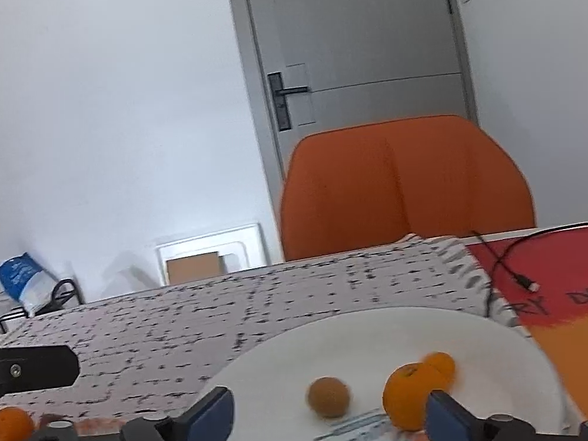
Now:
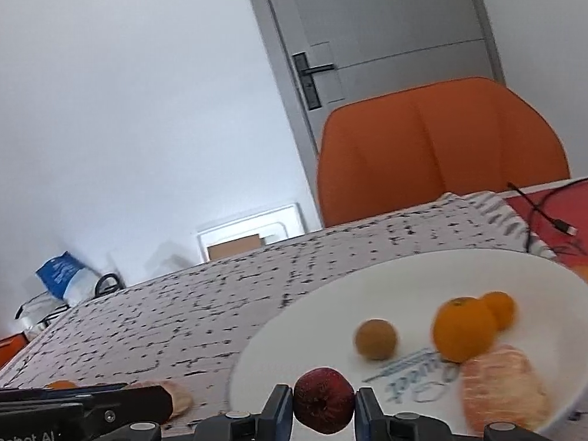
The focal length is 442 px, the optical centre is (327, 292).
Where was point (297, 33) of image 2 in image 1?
[275, 52]
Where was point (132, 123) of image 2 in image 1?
[102, 129]
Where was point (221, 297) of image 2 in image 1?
[175, 328]
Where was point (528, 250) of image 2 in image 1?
[488, 309]
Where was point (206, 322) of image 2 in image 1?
[159, 355]
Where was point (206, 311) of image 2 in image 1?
[160, 343]
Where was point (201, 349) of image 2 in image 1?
[152, 385]
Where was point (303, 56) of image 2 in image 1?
[278, 76]
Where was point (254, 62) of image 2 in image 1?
[229, 77]
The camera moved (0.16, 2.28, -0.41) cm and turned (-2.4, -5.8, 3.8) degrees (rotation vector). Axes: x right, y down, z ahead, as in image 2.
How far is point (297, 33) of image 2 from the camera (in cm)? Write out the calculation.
Same point in image 1: (275, 52)
Lens distortion: too large to triangulate
Depth by eye ~ 149.3 cm
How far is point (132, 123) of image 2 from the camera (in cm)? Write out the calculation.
Same point in image 1: (102, 129)
Lens distortion: too large to triangulate
Depth by eye ~ 166.5 cm
